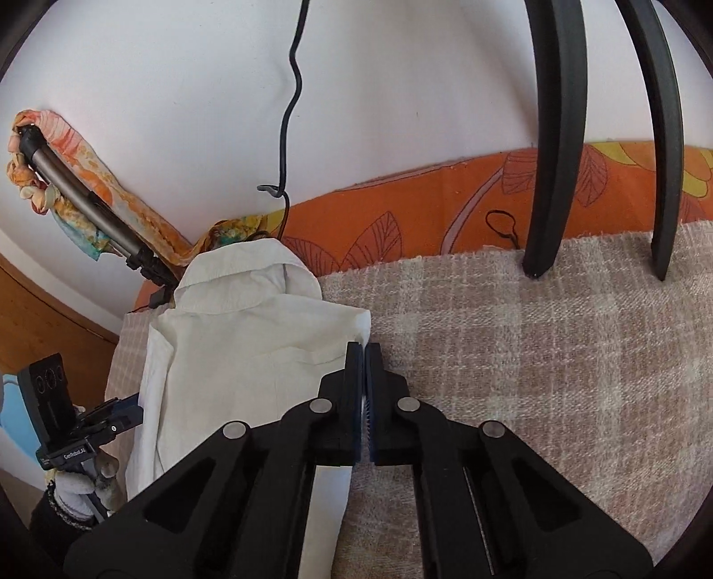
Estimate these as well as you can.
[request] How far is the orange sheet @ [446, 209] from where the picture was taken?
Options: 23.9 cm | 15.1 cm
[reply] 15.1 cm
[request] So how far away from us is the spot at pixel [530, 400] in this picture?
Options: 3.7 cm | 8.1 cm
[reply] 8.1 cm
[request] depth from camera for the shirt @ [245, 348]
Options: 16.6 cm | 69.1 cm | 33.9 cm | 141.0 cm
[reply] 16.6 cm
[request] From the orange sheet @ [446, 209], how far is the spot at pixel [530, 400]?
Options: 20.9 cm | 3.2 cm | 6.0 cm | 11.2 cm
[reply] 11.2 cm
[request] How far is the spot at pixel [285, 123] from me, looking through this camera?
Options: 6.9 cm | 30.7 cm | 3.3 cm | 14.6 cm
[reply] 14.6 cm
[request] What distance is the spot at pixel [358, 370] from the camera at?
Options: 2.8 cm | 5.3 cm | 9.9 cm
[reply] 9.9 cm
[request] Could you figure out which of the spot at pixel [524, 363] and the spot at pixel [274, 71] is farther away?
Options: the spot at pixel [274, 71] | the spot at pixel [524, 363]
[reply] the spot at pixel [274, 71]
